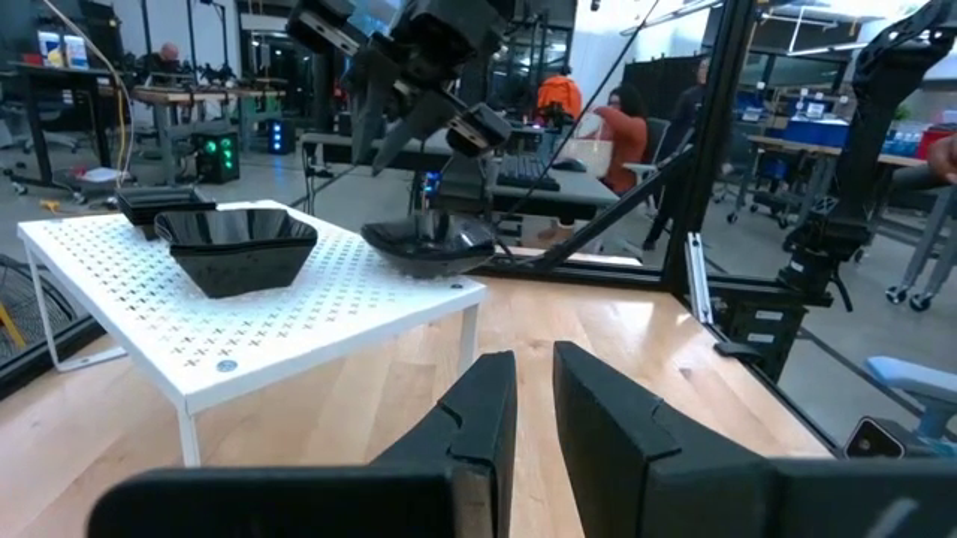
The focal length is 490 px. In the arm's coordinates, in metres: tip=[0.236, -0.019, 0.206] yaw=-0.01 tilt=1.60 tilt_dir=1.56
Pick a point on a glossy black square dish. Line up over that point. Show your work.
Glossy black square dish: at (241, 248)
Going straight down, the gripper lands: below the picture
Gap right in the picture ~ -0.154 m
Gap up in the picture ~ 0.184 m
Picture right, in the arm's axes = (cos(yaw), sin(yaw)) = (cos(-0.01), sin(-0.01)) = (1.000, -0.010)
Picture up, in the arm's axes = (-sin(yaw), cos(yaw)) = (0.010, 1.000)
Move = gap right * picture right + gap up * picture up = -0.154 * (1.000, -0.010) + 0.184 * (0.010, 1.000) = (-0.152, 0.186) m
Target = tip + move = (0.236, -0.019) + (-0.152, 0.186) = (0.084, 0.167) m
Distance to move = sqrt((-0.152)**2 + 0.186**2) = 0.240 m
Already lined up (within 0.02 m)? 0.240 >= 0.02, so no
